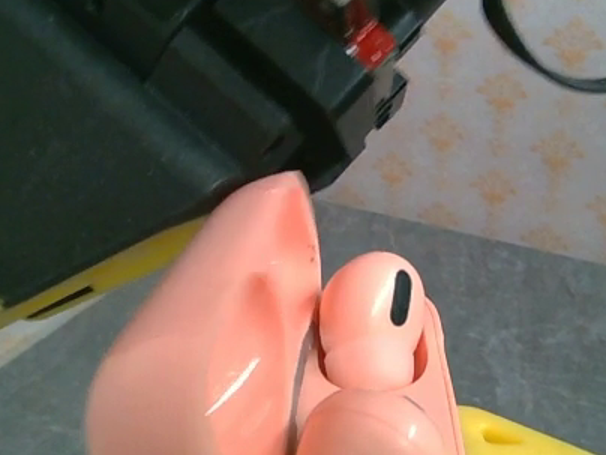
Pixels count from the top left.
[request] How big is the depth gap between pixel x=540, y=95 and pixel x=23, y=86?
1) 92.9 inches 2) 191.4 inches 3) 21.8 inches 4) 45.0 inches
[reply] 3) 21.8 inches
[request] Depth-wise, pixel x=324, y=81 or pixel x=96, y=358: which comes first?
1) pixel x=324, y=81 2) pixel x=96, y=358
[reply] 1) pixel x=324, y=81
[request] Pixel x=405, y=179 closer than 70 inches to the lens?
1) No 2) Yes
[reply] 2) Yes
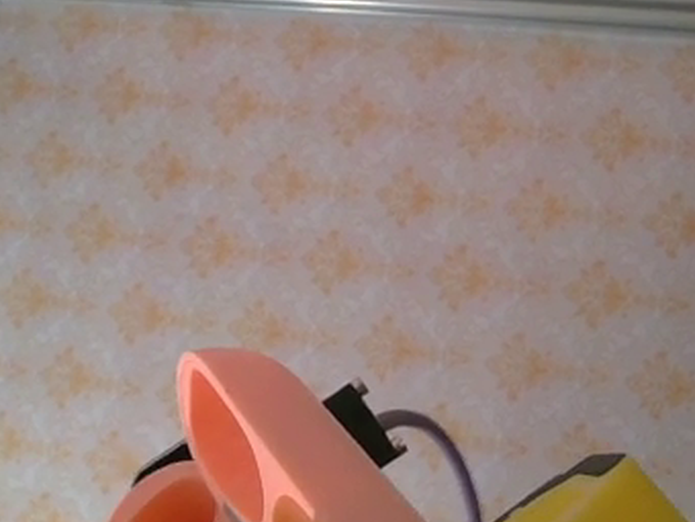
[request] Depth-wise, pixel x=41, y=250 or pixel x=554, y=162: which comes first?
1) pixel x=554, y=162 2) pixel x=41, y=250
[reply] 1) pixel x=554, y=162
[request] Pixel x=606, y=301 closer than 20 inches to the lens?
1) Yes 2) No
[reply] 2) No
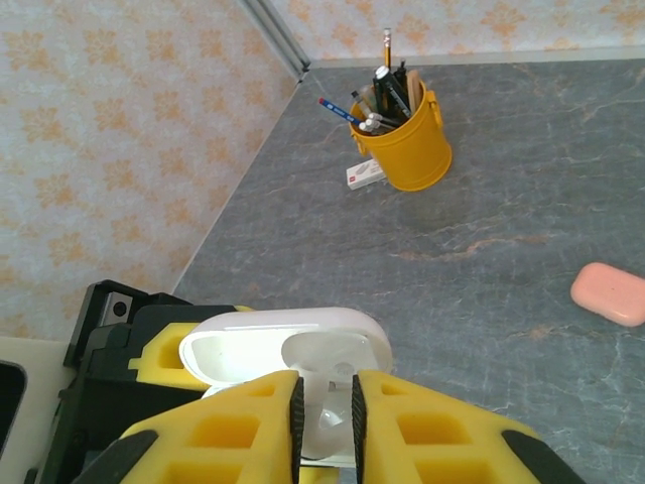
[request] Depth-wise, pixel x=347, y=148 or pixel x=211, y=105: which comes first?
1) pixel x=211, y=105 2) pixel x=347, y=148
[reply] 2) pixel x=347, y=148
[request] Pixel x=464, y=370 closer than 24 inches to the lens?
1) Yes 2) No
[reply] 1) Yes
